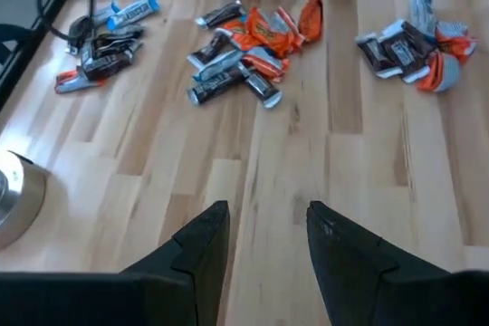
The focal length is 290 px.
The orange wrapper at <311, 14> lies ahead of the gripper tips, along the gripper axis, by 37.6 centimeters.
For alignment with the orange wrapper at <311, 14>, the direction of travel is right.
From the hand camera's perspective, the orange wrapper at <311, 14> is offset from the gripper centerline by 11.6 centimeters up.
